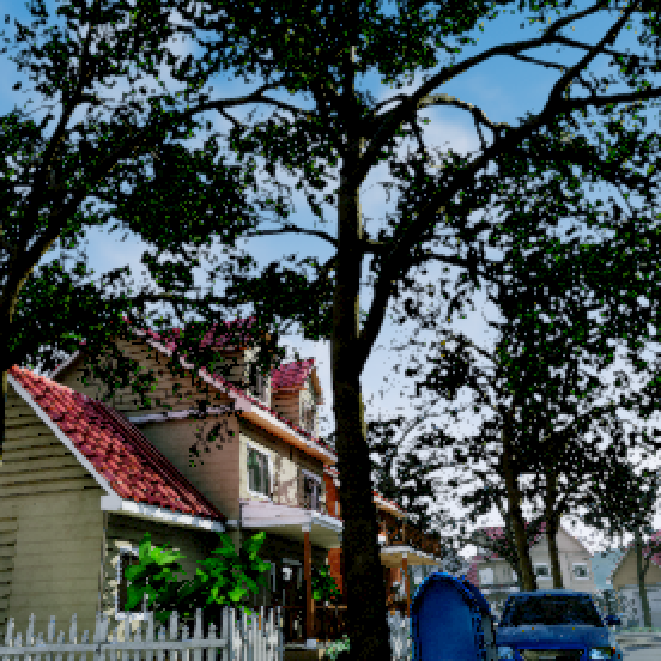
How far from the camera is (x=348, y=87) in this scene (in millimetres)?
10878

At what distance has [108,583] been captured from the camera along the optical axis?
1629 centimetres

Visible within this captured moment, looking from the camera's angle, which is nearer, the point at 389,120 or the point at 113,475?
the point at 389,120

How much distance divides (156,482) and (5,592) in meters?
3.91

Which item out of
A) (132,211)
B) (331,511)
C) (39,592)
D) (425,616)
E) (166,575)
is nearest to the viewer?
(425,616)

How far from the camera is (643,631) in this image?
191 ft

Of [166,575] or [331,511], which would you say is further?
[331,511]

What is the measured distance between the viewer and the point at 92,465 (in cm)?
1662

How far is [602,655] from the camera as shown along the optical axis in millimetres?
10772

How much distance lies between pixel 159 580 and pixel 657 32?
11.8 meters

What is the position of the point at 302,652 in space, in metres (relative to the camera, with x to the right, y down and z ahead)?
(-0.77, 7.41, 19.58)

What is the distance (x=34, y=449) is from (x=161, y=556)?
6.03 meters

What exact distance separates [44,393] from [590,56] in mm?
15083

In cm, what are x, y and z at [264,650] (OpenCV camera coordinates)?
(-105, 458, 1216)

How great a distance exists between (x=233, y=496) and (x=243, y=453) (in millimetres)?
1188

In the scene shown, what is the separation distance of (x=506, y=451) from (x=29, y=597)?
21.7 metres

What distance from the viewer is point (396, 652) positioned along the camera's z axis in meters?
20.2

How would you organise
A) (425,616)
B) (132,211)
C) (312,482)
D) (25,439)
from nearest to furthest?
1. (425,616)
2. (132,211)
3. (25,439)
4. (312,482)

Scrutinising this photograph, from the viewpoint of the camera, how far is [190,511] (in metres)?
19.2

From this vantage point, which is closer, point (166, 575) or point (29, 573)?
point (166, 575)

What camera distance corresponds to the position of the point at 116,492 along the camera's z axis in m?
16.3

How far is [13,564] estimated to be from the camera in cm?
1678

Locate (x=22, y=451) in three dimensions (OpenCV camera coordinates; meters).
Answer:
(-7.05, 2.62, 17.58)
